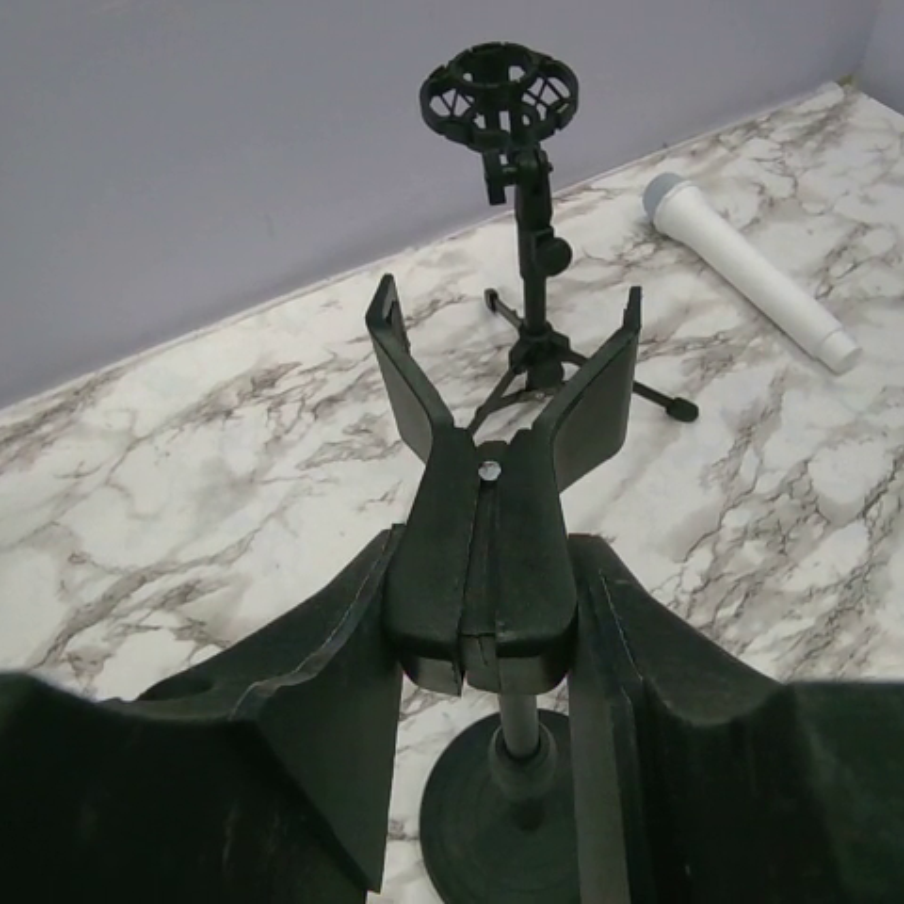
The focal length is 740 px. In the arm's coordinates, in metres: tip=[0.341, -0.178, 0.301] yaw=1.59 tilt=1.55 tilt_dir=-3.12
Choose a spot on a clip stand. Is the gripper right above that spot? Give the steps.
Clip stand: at (500, 98)
Where the gripper would land: (497, 554)
Error right in the image ~ -0.010 m
Error up in the image ~ 0.350 m
Image right, in the arm's axes = (cos(yaw), sin(yaw)) = (cos(1.59), sin(1.59)) = (-0.019, 1.000)
Image up, in the arm's axes = (-sin(yaw), cos(yaw)) = (-1.000, -0.019)
Move = error right * image right + error up * image up = -0.010 * (-0.019, 1.000) + 0.350 * (-1.000, -0.019) = (-0.350, -0.017) m
New position = tip + move = (0.341, -0.178) + (-0.350, -0.017) = (-0.009, -0.195) m
Length of the move = sqrt((-0.350)**2 + (-0.017)**2) = 0.350 m
Lined up (within 0.02 m)? 0.350 >= 0.02, so no
